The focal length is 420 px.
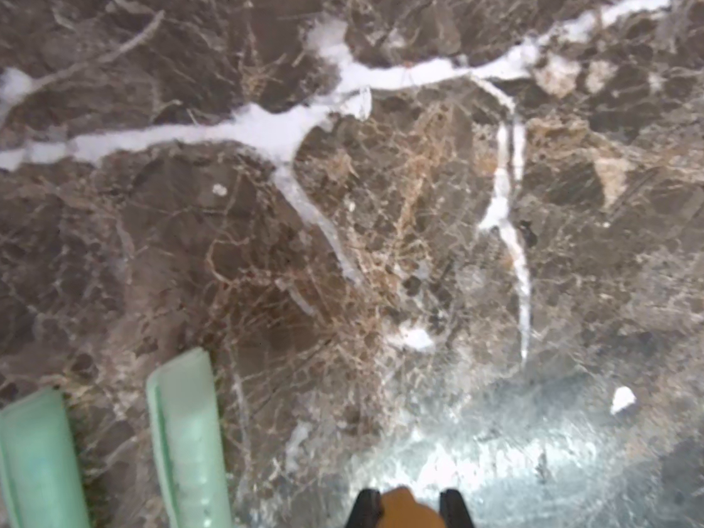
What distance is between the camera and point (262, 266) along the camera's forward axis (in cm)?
12.2

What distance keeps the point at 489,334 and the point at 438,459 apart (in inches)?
1.68

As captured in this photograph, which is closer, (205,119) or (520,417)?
(205,119)

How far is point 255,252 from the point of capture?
0.121 metres

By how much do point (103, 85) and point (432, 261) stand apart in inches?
3.68

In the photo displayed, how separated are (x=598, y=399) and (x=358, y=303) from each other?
3.65 inches

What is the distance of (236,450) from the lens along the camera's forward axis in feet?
0.426

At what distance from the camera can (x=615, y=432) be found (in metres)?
0.142

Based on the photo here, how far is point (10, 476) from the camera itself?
11.7 cm

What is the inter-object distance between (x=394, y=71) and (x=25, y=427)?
12.4cm

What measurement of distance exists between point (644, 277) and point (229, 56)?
5.60 inches

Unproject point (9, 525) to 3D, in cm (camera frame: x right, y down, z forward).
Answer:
(-9.2, 6.7, 12.8)

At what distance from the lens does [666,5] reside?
11.8cm

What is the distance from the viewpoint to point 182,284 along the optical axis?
0.121 m

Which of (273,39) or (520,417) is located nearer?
(273,39)

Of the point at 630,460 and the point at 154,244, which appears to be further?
the point at 630,460

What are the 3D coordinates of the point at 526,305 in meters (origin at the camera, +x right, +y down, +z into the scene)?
(0.057, 0.013, 0.130)

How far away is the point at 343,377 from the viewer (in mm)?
129

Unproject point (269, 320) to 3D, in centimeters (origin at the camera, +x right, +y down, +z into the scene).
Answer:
(-2.3, 1.5, 12.4)

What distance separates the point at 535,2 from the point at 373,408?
4.81 inches

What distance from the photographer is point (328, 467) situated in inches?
5.25
